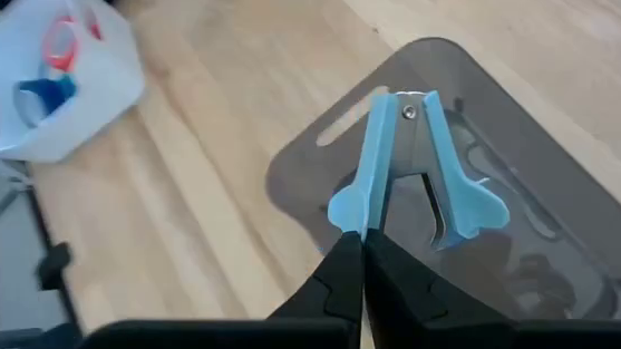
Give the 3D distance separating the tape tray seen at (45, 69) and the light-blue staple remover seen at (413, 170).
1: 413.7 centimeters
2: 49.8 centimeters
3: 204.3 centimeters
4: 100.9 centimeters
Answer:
2
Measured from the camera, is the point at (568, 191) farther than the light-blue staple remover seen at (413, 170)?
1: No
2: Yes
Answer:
2
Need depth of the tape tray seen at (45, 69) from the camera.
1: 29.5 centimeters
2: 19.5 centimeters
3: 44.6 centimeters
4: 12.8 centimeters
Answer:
3
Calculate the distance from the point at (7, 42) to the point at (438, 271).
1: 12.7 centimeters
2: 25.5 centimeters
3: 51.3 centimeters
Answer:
3
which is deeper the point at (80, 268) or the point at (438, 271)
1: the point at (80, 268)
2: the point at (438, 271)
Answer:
1
